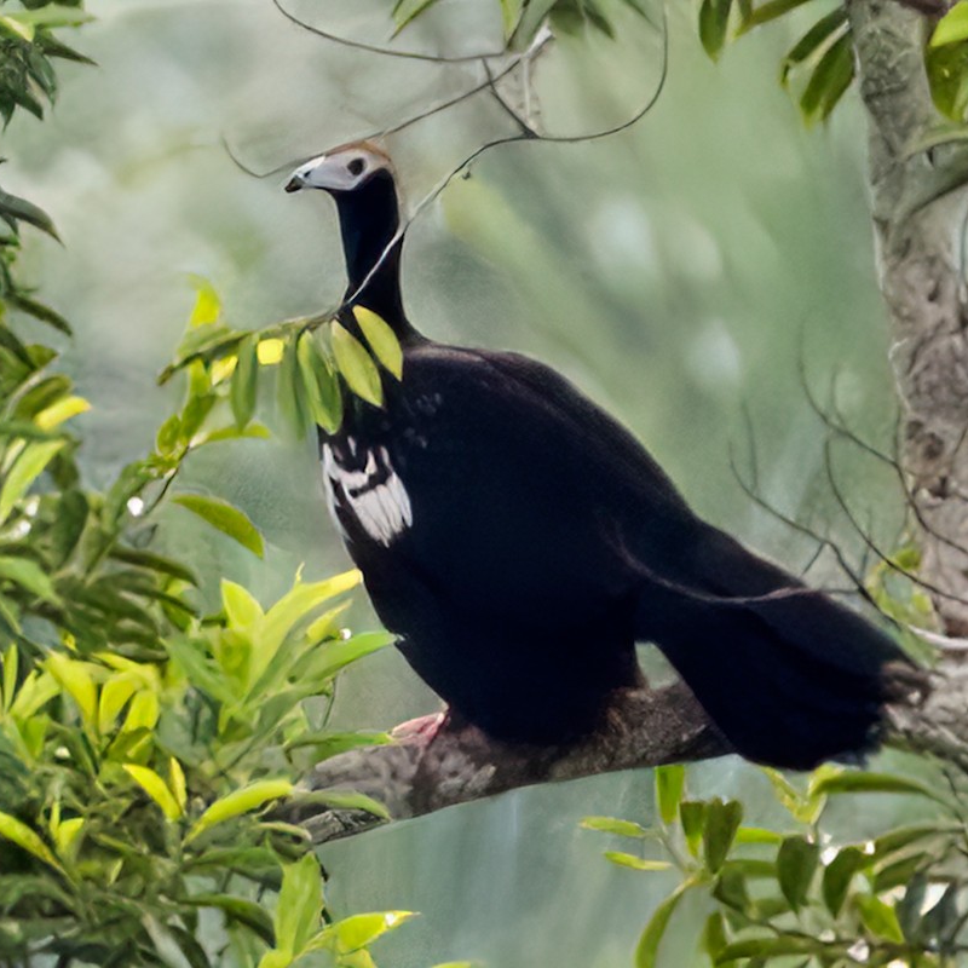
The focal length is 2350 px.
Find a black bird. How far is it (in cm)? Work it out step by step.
Pixel: (560, 540)
Opposite edges: (286, 188), (817, 762)
Span in the image = √((817 - 286)² + (762 - 188)²) = 782 px
True span ≈ 56.0 cm
Depth = focal length · true span / span in the image = 2350 · 56.0 / 782 = 168.3 cm
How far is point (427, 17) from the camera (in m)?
1.706
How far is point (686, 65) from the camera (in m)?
1.696
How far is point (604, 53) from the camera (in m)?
1.701
